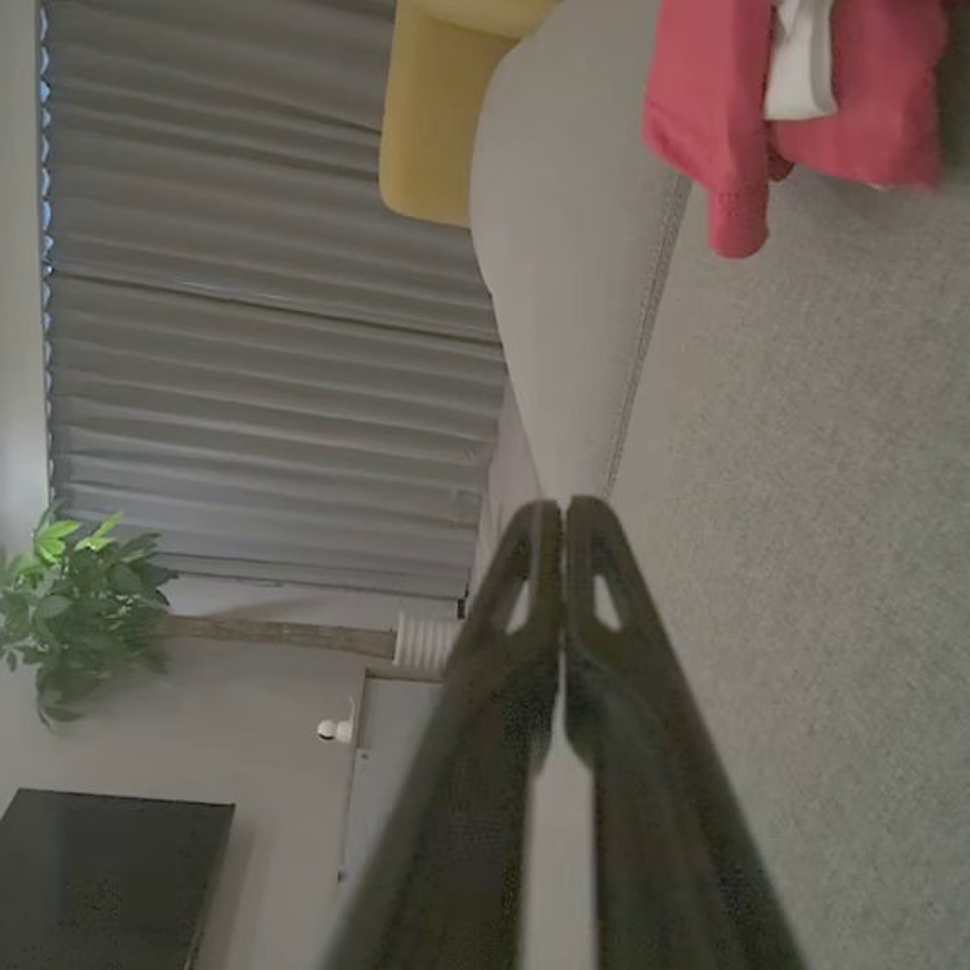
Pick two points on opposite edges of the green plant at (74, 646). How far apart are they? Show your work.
Real size ≈ 70.4 cm
Edge pixels: (68, 720), (84, 537)
Size in pixels = √((84 - 68)² + (720 - 537)²) = 184 px
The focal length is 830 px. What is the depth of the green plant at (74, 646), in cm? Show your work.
Depth = focal length · real size / size in pixels = 830 · 70.4 / 184 = 317.6 cm
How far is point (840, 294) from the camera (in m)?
0.23
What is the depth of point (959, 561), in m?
0.17
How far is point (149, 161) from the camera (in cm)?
337.8
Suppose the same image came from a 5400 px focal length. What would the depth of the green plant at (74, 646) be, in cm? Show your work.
Depth = focal length · real size / size in pixels = 5400 · 70.4 / 184 = 2066.1 cm
